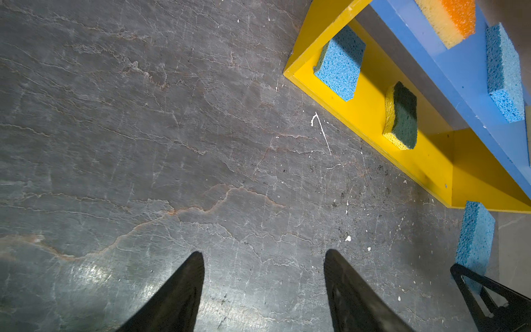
The estimate for the length of the scourer located at 401,99 is 117mm.
The 3D distance between the light blue sponge located at 473,255 and the scourer located at 401,99 comes to 258mm.
Of the light blue sponge located at 473,255 and the scourer located at 401,99, the shallower in depth is the light blue sponge.
